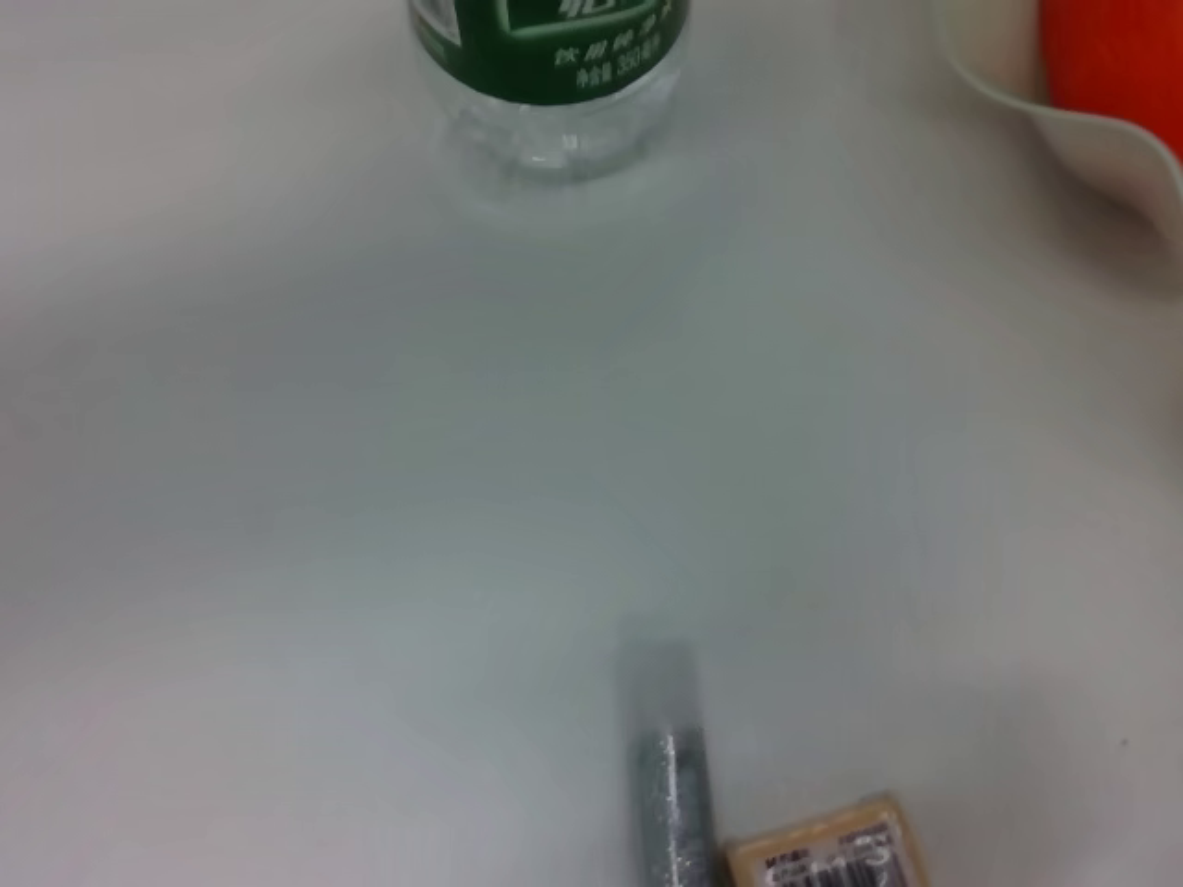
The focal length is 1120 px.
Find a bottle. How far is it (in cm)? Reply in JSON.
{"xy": [551, 87], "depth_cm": 22.2}
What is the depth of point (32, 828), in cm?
20.4
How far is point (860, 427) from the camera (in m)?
0.232
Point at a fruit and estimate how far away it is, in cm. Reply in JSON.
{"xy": [1111, 50], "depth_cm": 21.9}
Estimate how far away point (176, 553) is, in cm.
22.2
